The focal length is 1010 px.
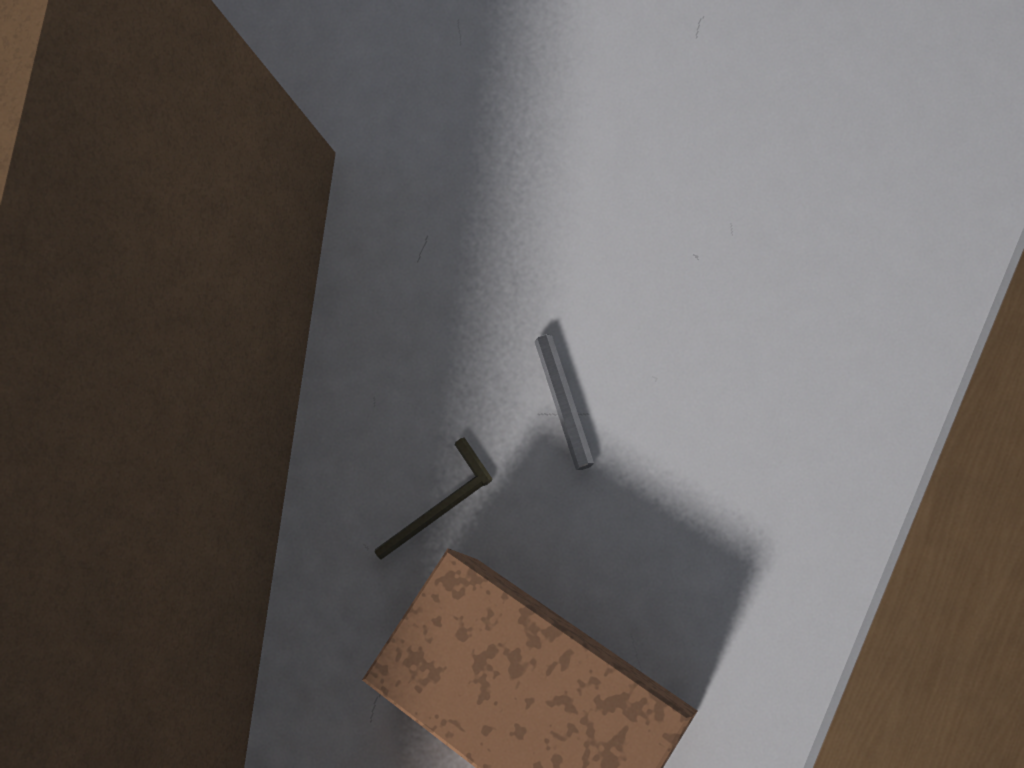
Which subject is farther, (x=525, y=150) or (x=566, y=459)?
(x=525, y=150)

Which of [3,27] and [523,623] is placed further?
[523,623]

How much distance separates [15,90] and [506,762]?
0.162 meters

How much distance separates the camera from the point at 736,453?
0.250 metres

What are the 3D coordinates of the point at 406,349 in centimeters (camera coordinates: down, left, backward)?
(-0.9, 2.9, -27.7)

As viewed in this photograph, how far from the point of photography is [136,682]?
21.1 centimetres

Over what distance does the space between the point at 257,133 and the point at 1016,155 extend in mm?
190

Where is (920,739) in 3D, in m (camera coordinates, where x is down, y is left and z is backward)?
(0.349, -0.401, -0.992)

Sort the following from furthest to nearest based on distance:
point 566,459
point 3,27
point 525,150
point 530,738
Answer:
point 525,150 → point 566,459 → point 530,738 → point 3,27

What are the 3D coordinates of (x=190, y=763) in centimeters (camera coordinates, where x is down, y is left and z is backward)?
(8.7, 7.4, -23.2)

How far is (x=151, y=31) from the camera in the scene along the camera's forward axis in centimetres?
20.8

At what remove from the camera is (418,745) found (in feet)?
0.817

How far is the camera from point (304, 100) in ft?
1.005

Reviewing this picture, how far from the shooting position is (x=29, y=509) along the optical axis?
0.584ft

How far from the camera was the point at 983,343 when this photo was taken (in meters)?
0.245

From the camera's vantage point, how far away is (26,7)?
0.179 m

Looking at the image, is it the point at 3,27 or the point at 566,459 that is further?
the point at 566,459

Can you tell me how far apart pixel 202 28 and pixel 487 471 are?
0.125m

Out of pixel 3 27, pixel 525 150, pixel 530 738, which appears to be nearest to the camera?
pixel 3 27

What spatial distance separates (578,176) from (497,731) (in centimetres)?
14.7

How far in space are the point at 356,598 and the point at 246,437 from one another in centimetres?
5.1

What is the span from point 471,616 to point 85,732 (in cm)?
8.1

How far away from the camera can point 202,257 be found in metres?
0.230
